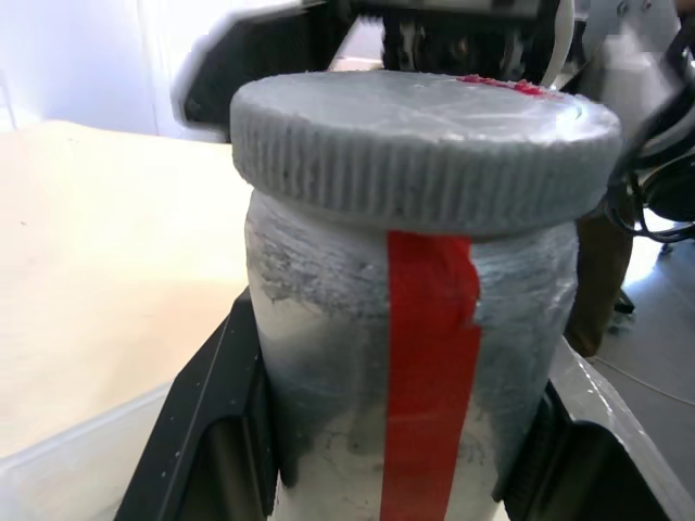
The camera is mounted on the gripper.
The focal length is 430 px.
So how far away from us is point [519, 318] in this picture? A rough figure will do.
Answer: Roughly 0.06 m from the viewpoint.
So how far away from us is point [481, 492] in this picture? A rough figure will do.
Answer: Roughly 0.06 m from the viewpoint.
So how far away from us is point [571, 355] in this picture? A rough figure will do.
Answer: Roughly 0.07 m from the viewpoint.
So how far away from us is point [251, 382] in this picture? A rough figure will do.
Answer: Roughly 0.06 m from the viewpoint.
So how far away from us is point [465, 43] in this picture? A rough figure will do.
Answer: Roughly 0.11 m from the viewpoint.
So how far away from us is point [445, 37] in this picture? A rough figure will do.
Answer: Roughly 0.11 m from the viewpoint.
